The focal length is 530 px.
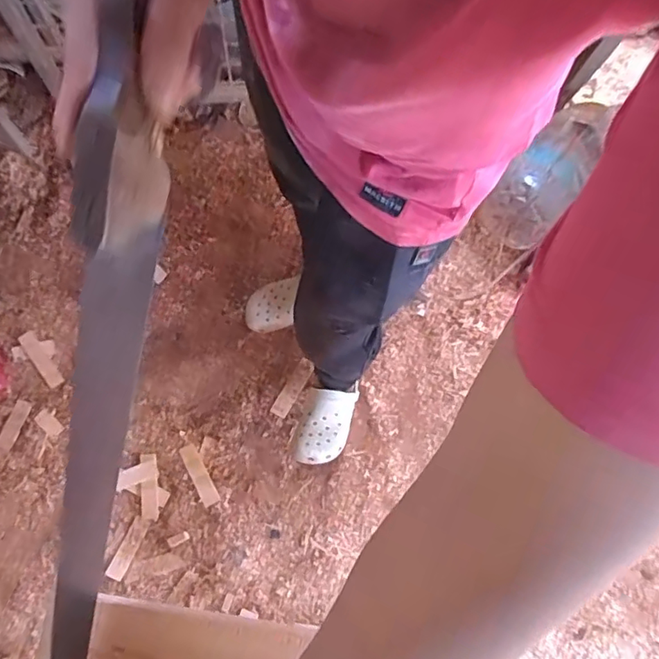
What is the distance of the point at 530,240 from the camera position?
1.222 m

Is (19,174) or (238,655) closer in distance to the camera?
(238,655)

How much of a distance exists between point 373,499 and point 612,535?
1040 mm

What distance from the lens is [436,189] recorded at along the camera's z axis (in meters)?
0.539

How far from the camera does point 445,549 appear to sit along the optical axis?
23.4 centimetres

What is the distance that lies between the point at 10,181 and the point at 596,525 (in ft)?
4.775

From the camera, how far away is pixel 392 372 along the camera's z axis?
4.197ft

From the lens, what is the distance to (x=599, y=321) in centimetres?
16.6

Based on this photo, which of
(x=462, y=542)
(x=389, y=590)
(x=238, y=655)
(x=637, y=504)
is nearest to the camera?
(x=637, y=504)

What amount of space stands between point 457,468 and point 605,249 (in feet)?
0.392

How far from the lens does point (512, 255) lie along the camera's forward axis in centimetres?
131.0

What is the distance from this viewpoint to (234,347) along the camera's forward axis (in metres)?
1.265

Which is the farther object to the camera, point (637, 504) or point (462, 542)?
point (462, 542)

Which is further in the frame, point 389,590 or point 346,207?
point 346,207

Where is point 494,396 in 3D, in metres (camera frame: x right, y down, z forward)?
(0.073, 0.031, 0.242)

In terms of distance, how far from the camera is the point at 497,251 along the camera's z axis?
1328 millimetres

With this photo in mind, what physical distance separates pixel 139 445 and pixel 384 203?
34.87 inches

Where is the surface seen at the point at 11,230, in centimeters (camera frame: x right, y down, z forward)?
(-76.7, -23.6, 126.9)

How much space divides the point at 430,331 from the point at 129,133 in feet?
3.488

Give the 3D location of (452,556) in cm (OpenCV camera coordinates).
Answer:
(5.4, 10.0, 23.0)

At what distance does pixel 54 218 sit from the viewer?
1286 millimetres

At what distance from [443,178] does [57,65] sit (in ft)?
3.375

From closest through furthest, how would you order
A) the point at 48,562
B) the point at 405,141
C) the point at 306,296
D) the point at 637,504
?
the point at 637,504 < the point at 405,141 < the point at 306,296 < the point at 48,562
